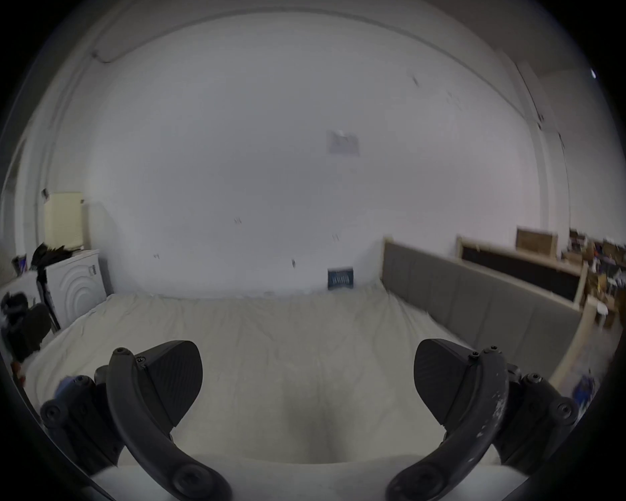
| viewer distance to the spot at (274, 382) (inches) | 18 |
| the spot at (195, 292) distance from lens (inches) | 44 |
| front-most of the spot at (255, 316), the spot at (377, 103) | spot at (255, 316) |
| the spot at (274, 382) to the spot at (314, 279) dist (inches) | 32 |
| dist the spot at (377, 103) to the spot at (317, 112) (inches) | 19 |
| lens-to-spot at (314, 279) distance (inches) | 49 |
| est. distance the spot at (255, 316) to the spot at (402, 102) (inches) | 72 |
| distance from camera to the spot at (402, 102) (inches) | 43 |
